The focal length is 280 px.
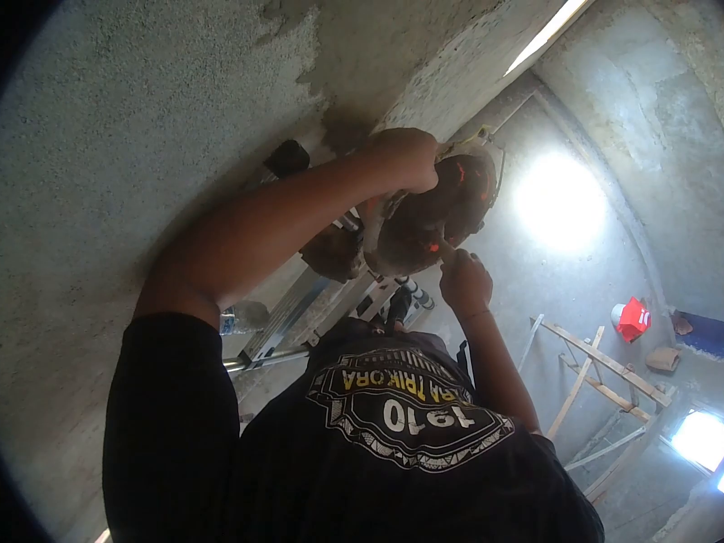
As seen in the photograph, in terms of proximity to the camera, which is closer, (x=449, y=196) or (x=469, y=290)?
(x=469, y=290)

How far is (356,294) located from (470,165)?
508 millimetres

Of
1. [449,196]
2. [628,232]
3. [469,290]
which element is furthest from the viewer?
[628,232]

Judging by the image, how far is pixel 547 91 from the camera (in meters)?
1.690

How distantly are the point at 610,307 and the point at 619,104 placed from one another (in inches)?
75.44

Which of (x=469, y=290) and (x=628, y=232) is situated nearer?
(x=469, y=290)

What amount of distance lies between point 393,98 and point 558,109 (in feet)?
8.016

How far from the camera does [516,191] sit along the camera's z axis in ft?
6.740

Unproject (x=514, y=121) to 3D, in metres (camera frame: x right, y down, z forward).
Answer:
(1.280, -1.319, 1.888)

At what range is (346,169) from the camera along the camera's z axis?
0.270m

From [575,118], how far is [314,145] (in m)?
2.645

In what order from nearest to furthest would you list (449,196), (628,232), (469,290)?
(469,290) → (449,196) → (628,232)

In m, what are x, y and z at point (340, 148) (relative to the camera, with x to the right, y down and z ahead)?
(-0.040, -0.205, 0.436)

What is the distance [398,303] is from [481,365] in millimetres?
872

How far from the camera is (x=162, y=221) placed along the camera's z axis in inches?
7.95

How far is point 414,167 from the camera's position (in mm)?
293

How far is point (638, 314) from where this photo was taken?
1470mm

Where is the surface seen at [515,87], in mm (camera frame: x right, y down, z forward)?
(1263, -1594, 1726)

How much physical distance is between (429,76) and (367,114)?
17.4 centimetres

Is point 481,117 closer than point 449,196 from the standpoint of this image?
No

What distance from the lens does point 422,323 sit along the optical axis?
193.6cm

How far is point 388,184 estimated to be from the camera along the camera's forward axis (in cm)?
27.9

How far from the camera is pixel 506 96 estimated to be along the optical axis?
1.752 meters
